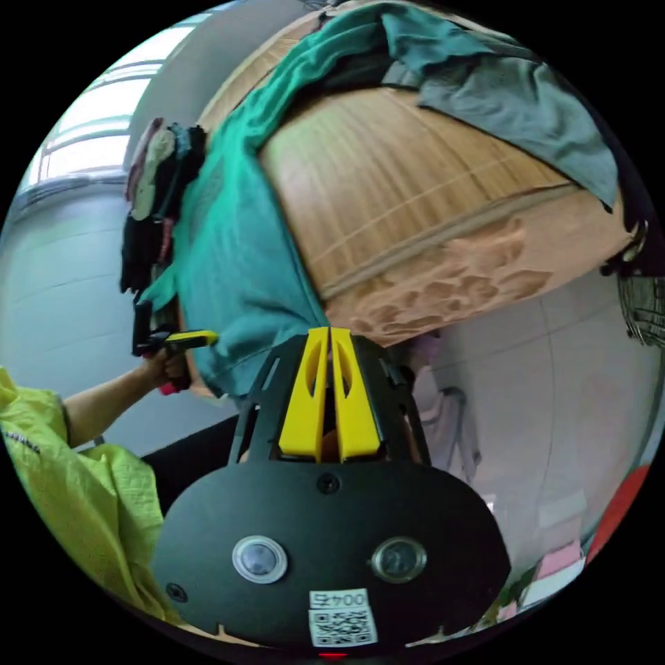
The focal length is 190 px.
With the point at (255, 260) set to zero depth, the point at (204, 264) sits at 12.6cm.
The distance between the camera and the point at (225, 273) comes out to 30.5cm.
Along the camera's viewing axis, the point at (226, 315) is 32.2cm out.
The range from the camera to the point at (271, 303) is 24.2cm.
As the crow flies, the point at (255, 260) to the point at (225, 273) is 10.6cm.
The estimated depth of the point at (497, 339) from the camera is 51.0cm.
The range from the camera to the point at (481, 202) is 9.3cm.
